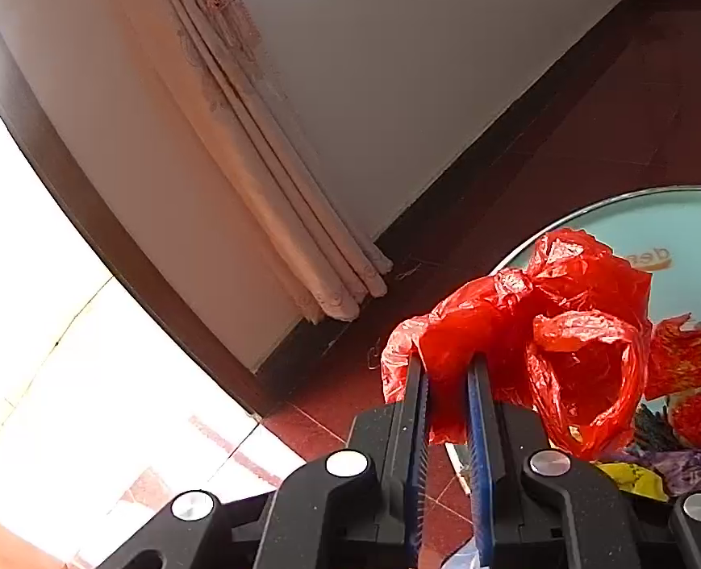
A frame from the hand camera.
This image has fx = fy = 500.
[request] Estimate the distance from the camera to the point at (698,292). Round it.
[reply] ~0.27 meters
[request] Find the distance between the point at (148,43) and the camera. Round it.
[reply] ~0.75 meters
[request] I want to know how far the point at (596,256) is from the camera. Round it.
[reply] ~0.12 meters
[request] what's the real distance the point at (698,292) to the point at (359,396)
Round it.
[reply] ~0.89 meters
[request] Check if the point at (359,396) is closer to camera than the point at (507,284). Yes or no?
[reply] no
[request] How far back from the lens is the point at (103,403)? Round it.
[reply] ~1.66 meters
